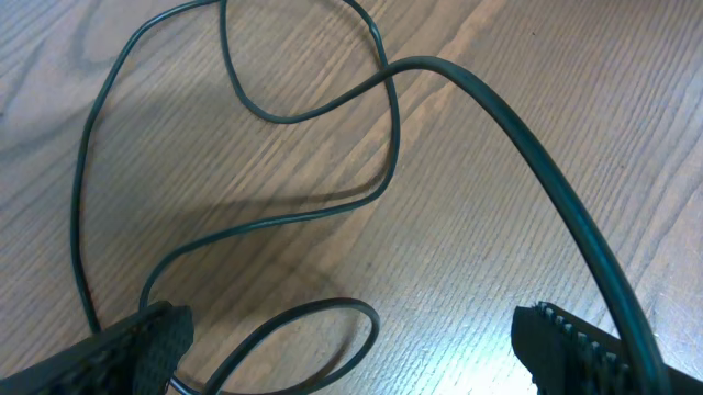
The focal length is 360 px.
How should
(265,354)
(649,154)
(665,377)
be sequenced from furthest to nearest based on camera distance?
1. (649,154)
2. (265,354)
3. (665,377)

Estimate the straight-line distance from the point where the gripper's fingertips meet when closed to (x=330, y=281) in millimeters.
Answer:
132

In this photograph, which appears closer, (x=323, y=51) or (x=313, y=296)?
(x=313, y=296)

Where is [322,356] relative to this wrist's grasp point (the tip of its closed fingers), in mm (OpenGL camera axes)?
(-18, -61, -118)

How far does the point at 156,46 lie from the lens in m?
0.271

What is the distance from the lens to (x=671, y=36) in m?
0.272

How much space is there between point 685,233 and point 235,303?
29.5cm

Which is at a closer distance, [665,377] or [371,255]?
[665,377]

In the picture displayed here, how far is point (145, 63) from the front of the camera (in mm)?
267

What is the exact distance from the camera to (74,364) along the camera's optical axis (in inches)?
2.51

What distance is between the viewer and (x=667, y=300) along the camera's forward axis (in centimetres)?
22.1

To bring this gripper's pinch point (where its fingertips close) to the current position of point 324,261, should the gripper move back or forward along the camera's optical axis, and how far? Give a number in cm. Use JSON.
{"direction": "forward", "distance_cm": 13.3}

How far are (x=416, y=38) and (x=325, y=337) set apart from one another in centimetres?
22.4

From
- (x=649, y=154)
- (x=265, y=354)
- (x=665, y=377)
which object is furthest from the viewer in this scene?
(x=649, y=154)

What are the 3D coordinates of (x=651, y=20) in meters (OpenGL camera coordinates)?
(0.233, 0.139, -0.276)

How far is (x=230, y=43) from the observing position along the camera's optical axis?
27.2 centimetres

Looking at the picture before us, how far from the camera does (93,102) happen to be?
0.848 feet

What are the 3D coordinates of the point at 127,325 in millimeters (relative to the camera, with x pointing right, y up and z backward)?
(-50, -28, -78)

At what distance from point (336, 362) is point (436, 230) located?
0.335ft

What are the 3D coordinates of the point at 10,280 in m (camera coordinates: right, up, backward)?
(-0.219, -0.053, -0.225)

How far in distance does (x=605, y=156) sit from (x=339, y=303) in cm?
20.8

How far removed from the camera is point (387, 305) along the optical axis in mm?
221

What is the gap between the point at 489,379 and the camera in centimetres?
20.9

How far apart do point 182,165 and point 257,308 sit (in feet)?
0.366

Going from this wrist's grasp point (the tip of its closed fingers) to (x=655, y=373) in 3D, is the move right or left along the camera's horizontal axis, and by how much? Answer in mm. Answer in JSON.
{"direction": "right", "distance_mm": 49}

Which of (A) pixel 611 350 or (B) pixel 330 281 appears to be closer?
(A) pixel 611 350

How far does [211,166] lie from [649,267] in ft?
0.971
